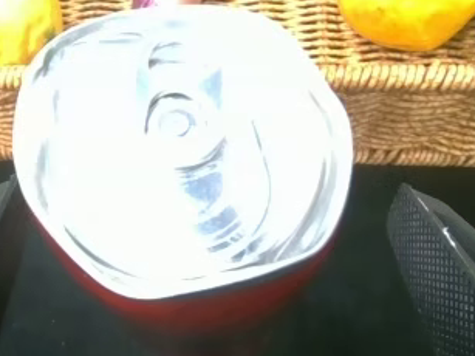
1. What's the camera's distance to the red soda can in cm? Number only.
8.1
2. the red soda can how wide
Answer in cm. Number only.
5.5
